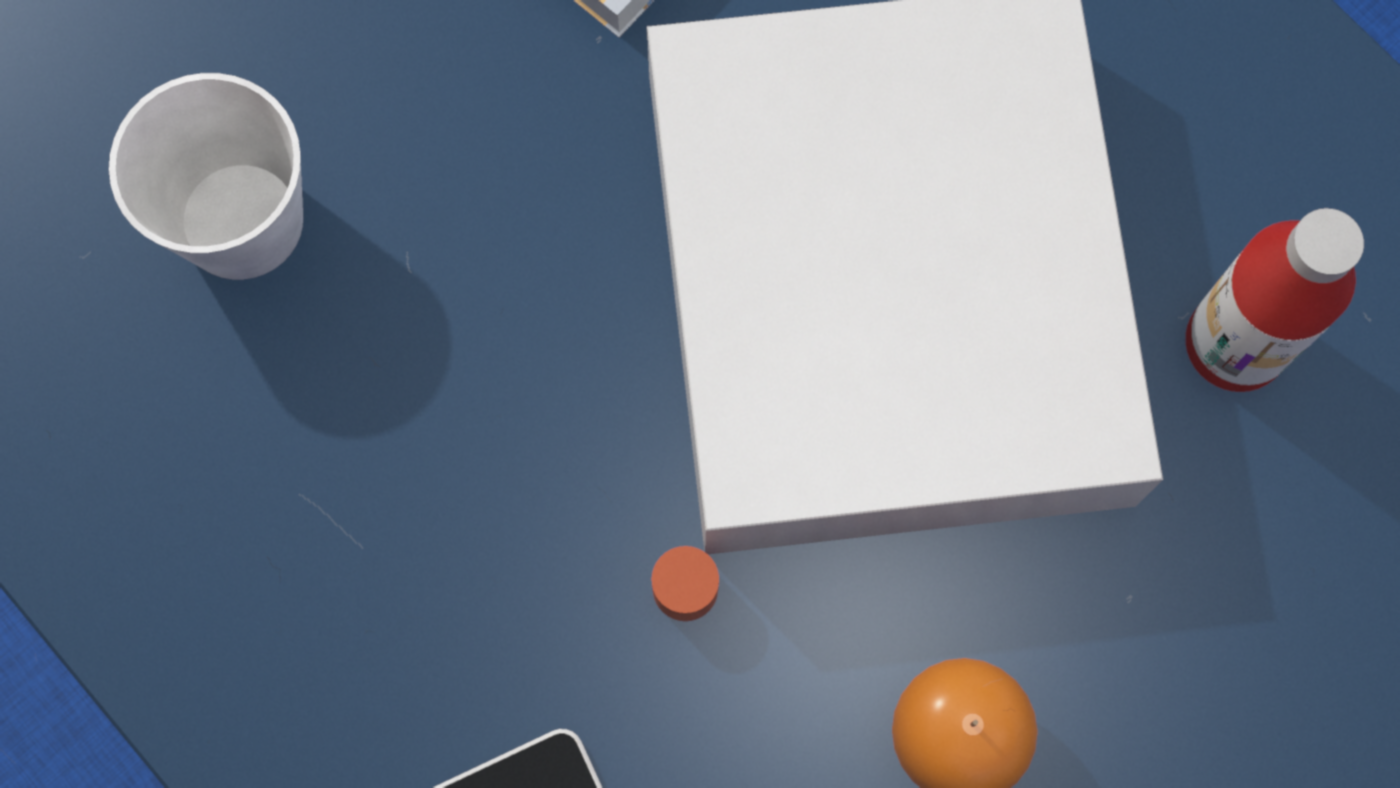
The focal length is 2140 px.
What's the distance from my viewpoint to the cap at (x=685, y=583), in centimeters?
102.8 cm.
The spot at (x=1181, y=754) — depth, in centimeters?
Approximately 103.7 cm.
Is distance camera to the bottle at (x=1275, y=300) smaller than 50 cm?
No.
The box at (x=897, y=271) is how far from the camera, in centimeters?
Roughly 102.8 cm from the viewpoint.
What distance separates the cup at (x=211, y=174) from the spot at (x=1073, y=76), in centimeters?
Around 44.0 cm.
